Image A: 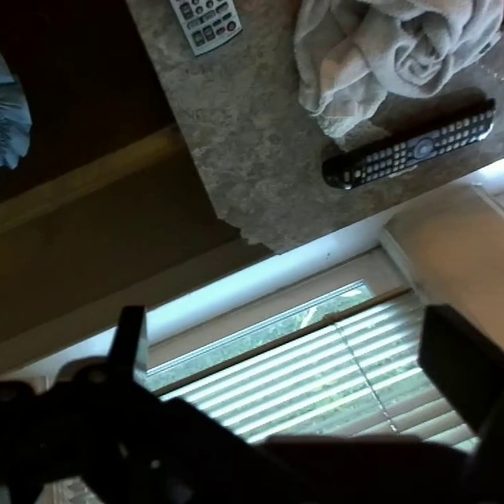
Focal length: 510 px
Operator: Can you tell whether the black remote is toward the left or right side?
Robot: right
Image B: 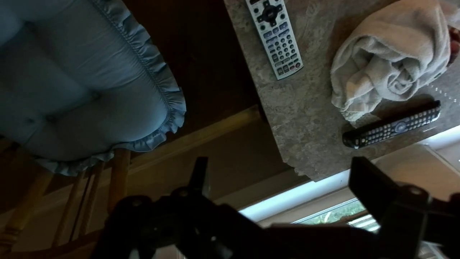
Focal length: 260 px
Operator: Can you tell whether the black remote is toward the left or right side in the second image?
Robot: right
